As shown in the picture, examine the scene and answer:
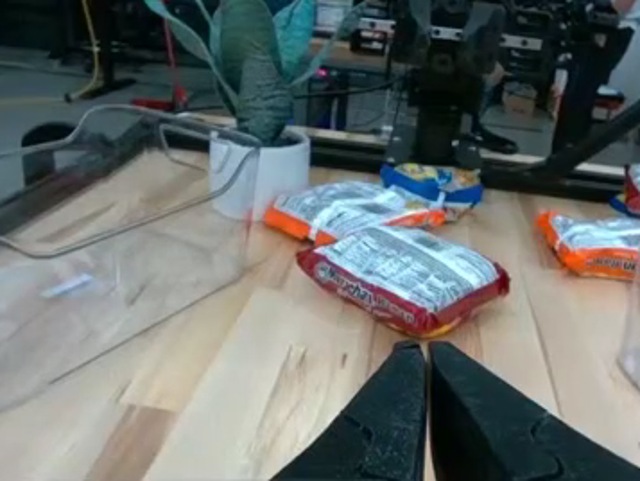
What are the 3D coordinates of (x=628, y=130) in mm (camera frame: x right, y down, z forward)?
(401, -144, 724)

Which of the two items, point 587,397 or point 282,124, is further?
point 282,124

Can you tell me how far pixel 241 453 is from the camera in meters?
0.319

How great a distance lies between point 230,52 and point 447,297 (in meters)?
0.289

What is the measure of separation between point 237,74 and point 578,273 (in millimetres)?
378

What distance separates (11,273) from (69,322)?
0.148 ft

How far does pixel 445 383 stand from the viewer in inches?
3.30

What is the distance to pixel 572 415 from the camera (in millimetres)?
362

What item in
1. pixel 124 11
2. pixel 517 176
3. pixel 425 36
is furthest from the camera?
pixel 124 11

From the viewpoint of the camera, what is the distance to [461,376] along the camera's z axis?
8.5 cm

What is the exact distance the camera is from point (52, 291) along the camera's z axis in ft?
1.215

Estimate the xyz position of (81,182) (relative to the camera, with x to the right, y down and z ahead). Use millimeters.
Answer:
(-253, -61, 645)

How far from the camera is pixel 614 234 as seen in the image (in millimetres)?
555

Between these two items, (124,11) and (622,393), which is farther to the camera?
(124,11)

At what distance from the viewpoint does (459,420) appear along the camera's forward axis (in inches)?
3.00

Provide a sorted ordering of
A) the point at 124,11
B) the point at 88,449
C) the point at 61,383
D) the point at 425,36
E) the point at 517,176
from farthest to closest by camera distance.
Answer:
the point at 124,11, the point at 517,176, the point at 425,36, the point at 61,383, the point at 88,449

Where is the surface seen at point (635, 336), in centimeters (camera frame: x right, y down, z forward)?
(26.2, 7.9, 45.4)

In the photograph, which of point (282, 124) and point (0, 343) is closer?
point (0, 343)

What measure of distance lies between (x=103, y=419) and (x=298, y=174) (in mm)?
332

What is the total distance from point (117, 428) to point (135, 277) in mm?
121

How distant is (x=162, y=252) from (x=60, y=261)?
3.12 inches

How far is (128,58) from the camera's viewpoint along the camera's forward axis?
476.3 centimetres

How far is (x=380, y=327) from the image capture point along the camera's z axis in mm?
450
